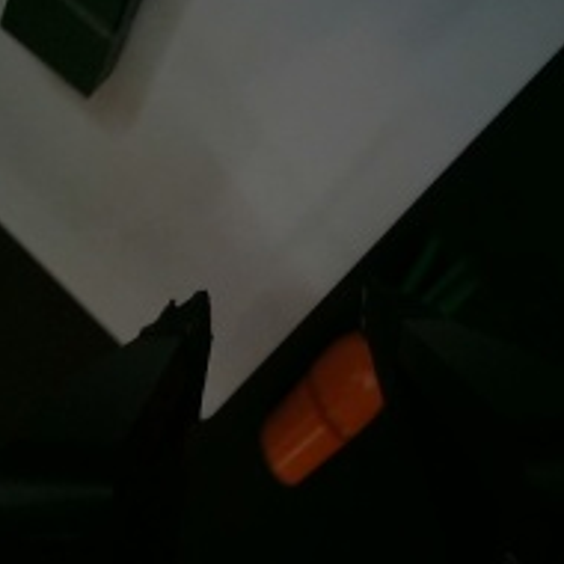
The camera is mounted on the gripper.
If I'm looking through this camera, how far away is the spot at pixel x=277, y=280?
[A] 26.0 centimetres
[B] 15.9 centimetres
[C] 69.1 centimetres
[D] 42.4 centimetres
[A]
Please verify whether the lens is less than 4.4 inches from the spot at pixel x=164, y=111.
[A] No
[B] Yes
[A]
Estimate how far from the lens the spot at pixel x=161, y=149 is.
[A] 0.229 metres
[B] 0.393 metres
[A]
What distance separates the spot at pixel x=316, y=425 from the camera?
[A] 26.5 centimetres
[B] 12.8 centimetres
[A]
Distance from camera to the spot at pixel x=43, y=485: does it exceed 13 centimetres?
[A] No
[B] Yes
[A]
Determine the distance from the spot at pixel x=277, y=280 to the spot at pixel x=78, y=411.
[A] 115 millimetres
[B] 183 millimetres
[B]
